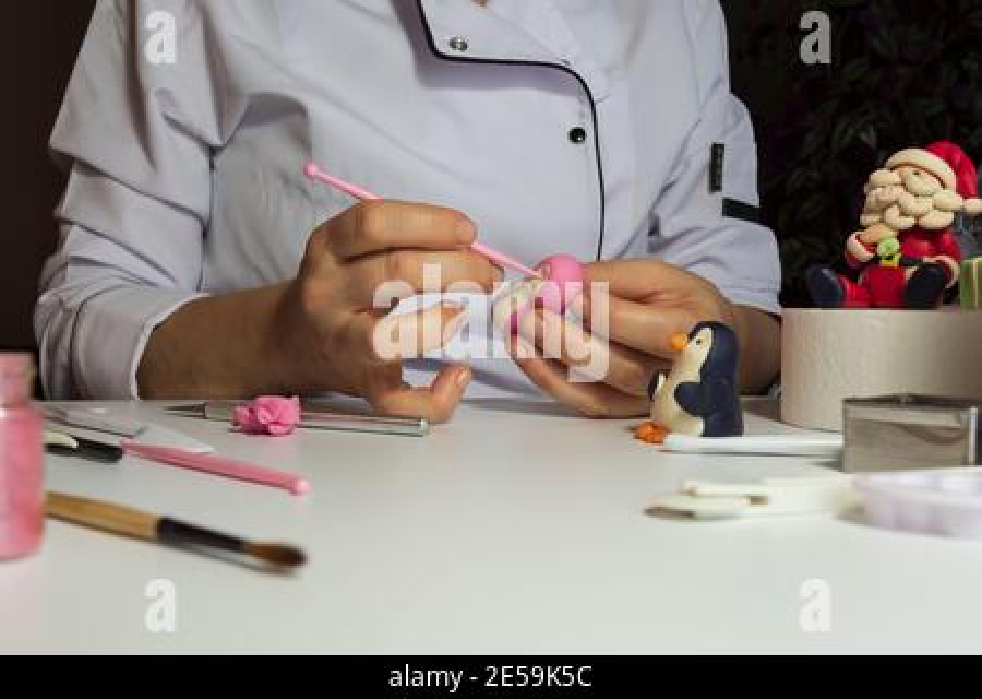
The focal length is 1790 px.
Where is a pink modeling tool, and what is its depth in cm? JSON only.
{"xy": [372, 197], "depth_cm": 95.6}
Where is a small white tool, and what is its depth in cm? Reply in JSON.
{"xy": [760, 499], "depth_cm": 75.7}
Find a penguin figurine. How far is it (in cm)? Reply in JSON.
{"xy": [697, 387], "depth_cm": 90.7}
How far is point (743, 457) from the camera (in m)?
0.89
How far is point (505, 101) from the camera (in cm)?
124.4
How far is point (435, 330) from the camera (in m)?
0.94
